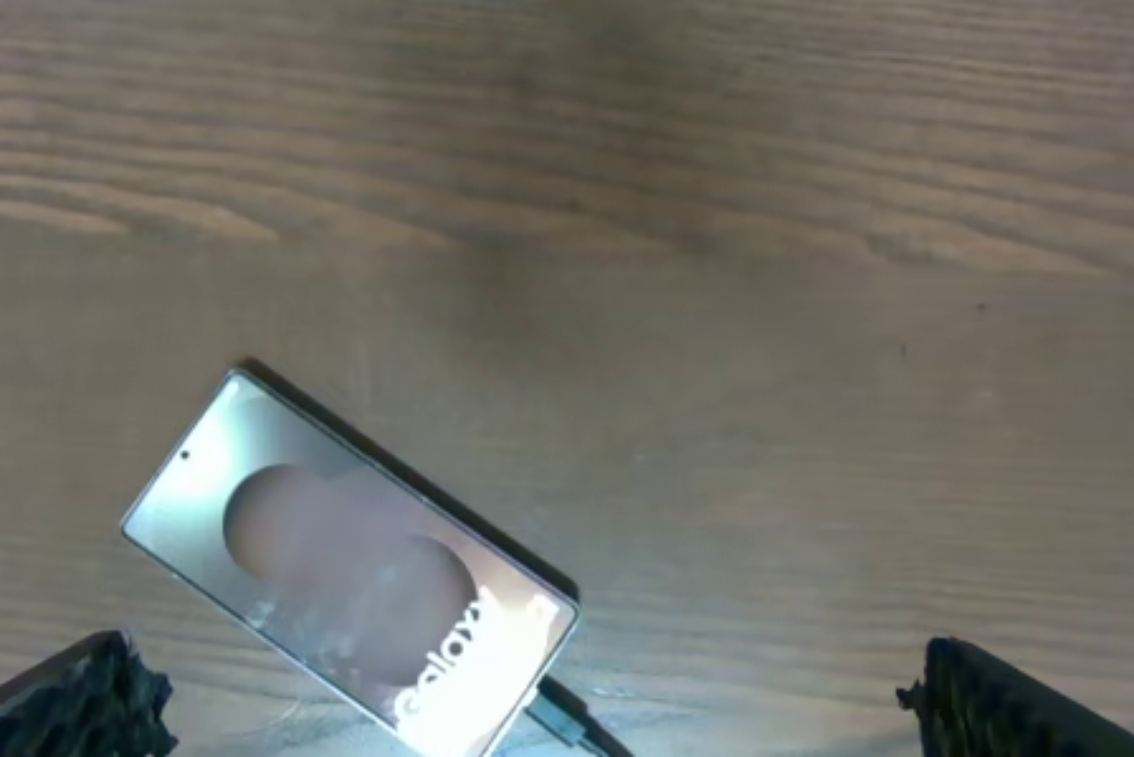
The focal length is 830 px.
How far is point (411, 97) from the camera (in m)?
0.340
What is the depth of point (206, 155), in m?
0.334
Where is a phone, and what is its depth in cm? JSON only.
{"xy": [370, 575], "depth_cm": 30.9}
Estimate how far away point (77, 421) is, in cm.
32.0
